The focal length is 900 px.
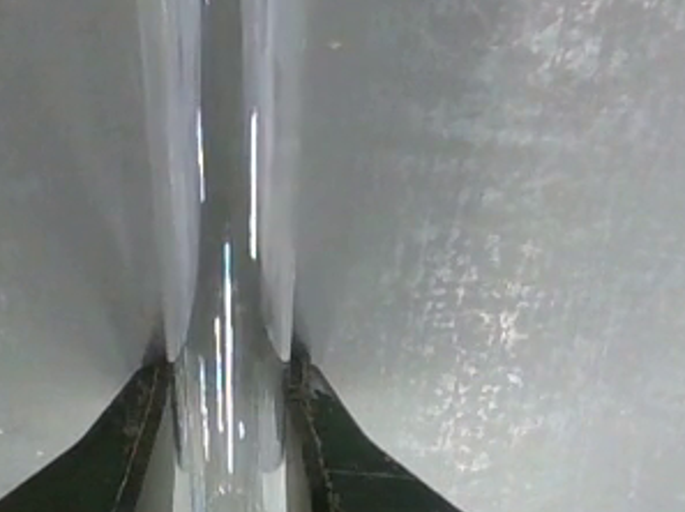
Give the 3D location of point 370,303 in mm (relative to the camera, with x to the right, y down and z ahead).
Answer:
(4, 7, 139)

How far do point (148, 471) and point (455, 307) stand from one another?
0.203 ft

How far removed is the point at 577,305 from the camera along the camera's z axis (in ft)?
0.474

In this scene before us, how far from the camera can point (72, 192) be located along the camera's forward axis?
0.118 m

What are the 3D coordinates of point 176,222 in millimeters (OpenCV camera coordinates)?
(-23, -5, 124)

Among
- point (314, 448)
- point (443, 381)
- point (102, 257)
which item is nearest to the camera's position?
point (314, 448)

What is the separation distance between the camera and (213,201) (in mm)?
123

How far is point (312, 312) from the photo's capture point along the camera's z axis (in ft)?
0.458

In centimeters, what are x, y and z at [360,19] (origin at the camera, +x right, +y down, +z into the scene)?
(0.2, -2.8, 10.8)

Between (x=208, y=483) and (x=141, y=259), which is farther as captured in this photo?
(x=208, y=483)

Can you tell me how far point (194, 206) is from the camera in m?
0.124

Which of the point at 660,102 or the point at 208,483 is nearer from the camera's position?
the point at 660,102

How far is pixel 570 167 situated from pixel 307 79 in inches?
1.53

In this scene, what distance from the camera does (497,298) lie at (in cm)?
14.2

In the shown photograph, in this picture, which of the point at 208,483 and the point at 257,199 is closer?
the point at 257,199

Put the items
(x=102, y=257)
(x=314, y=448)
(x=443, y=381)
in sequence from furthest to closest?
(x=443, y=381)
(x=102, y=257)
(x=314, y=448)

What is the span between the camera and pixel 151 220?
0.406ft

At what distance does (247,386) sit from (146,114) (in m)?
0.055

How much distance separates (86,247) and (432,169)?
49mm

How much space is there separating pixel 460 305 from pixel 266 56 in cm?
5.3

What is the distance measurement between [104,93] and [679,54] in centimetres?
7.1

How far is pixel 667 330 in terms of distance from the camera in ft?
0.496

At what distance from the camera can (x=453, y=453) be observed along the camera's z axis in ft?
0.549
